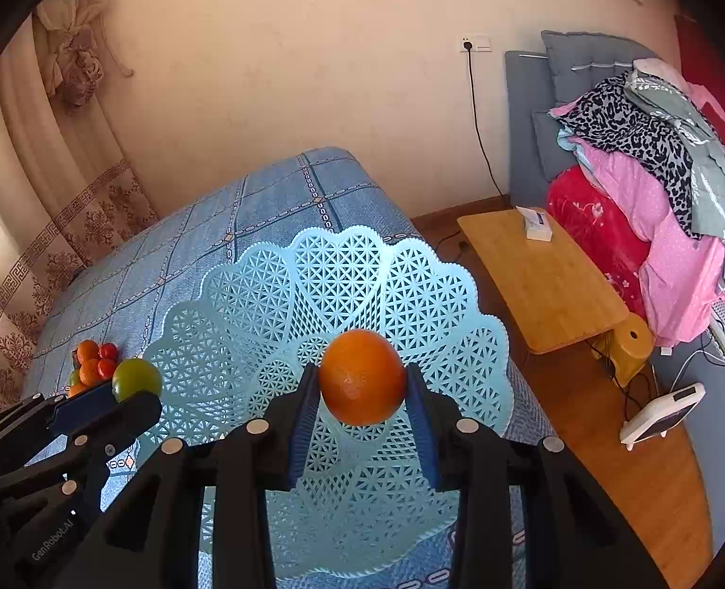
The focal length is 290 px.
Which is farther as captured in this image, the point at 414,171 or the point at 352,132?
the point at 414,171

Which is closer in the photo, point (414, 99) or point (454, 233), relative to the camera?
point (414, 99)

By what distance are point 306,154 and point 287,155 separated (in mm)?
671

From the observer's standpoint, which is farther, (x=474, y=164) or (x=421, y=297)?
(x=474, y=164)

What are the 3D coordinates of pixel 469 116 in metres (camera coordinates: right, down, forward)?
(0.491, -0.816, 1.089)

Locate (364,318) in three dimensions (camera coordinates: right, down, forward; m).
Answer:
(0.001, 0.017, 0.212)

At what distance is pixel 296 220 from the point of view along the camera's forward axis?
34.1 centimetres

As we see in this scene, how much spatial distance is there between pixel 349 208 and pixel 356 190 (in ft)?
0.139

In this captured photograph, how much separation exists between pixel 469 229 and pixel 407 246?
0.865 m

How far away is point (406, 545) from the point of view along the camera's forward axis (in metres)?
0.075

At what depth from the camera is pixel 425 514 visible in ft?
0.295

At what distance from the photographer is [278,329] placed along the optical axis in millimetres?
218

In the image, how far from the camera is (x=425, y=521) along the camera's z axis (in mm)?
85

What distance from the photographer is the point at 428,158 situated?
47.59 inches

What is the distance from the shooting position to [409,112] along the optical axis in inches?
41.16

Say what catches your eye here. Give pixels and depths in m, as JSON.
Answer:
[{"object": "low wooden table", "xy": [543, 273], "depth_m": 0.752}]

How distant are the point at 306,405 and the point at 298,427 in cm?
1.3

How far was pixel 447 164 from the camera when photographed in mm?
1246
